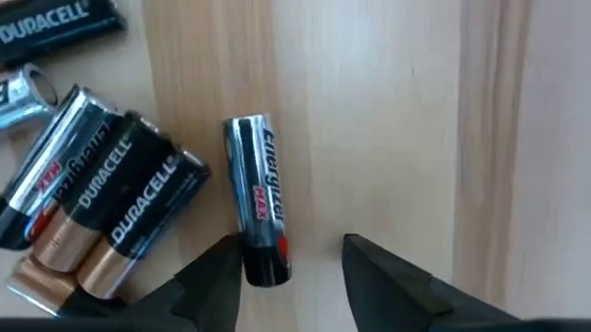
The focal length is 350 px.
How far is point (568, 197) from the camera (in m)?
0.113
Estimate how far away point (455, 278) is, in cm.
11.6
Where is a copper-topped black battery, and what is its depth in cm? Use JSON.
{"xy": [49, 289], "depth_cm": 9.5}
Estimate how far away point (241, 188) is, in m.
0.094
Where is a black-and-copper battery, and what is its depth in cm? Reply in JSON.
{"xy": [164, 192], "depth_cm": 9.1}
